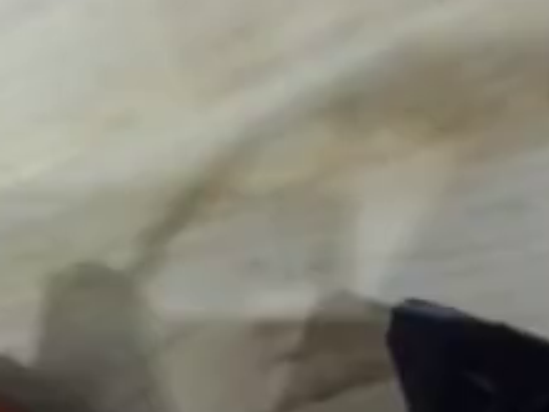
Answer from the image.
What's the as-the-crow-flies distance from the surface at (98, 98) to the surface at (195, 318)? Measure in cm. About 7.3 centimetres.
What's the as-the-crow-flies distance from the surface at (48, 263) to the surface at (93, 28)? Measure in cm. About 7.3 centimetres.
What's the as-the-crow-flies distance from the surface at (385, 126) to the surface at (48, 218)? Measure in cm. About 10.4 centimetres.
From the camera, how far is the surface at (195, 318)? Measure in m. The depth is 0.268 metres.
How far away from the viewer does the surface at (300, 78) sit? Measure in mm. Close to 271 millimetres.
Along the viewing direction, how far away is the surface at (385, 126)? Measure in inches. Somewhere near 10.5 inches.
